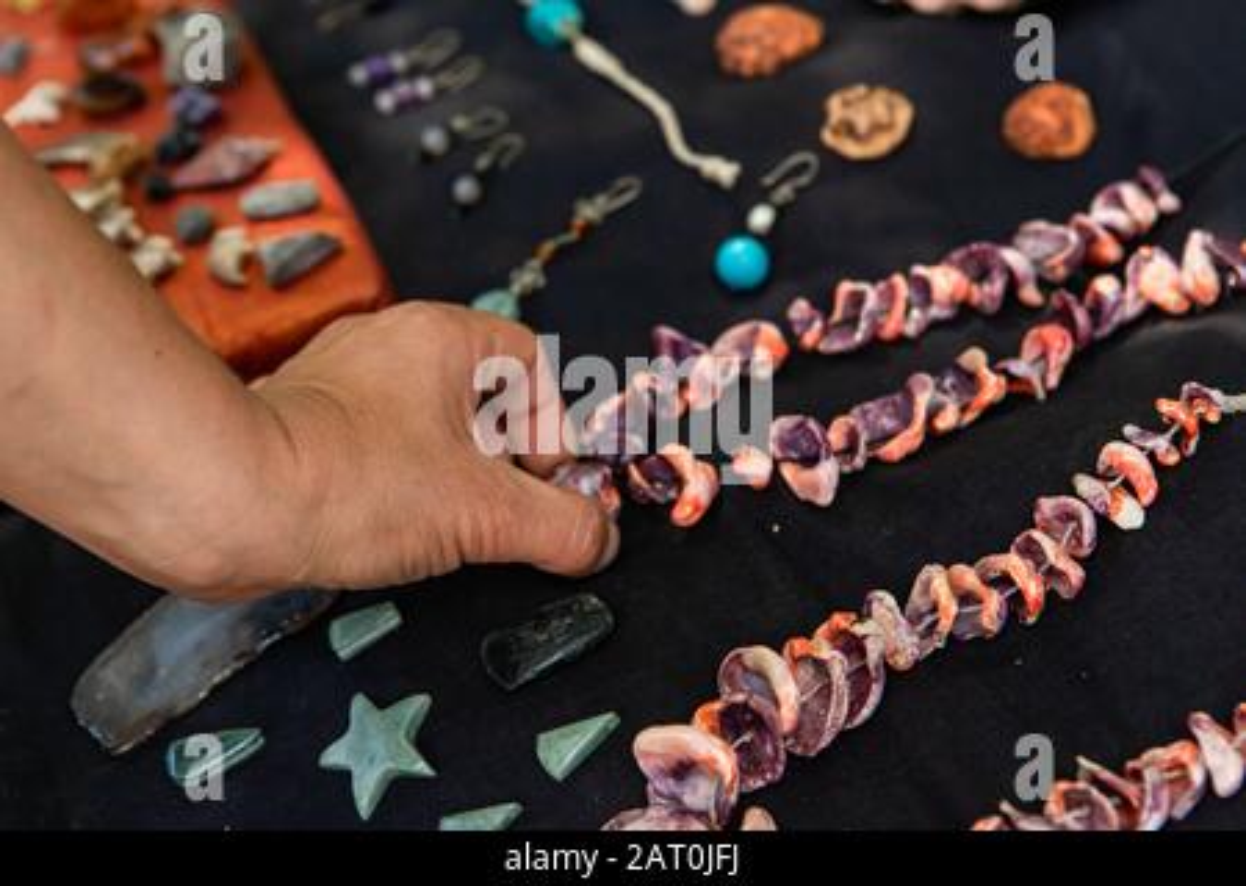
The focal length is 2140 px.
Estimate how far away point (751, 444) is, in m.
0.605
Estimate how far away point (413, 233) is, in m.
0.710
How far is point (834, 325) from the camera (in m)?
0.632
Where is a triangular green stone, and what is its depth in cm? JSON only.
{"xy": [206, 754], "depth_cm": 54.8}
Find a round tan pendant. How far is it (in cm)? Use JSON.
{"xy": [1050, 123], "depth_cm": 66.8}
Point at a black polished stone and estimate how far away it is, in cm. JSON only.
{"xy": [546, 640], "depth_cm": 55.7}
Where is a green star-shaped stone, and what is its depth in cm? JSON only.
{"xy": [380, 748], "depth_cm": 54.3}
